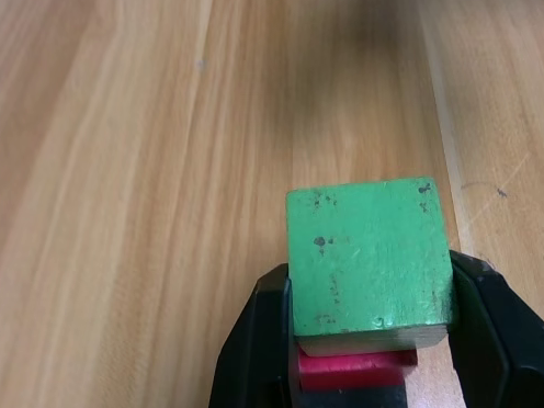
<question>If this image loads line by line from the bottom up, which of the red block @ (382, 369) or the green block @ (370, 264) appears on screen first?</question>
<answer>the red block</answer>
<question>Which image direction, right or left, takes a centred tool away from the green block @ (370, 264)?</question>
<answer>left</answer>
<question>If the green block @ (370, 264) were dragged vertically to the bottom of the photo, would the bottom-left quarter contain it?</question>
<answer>no</answer>
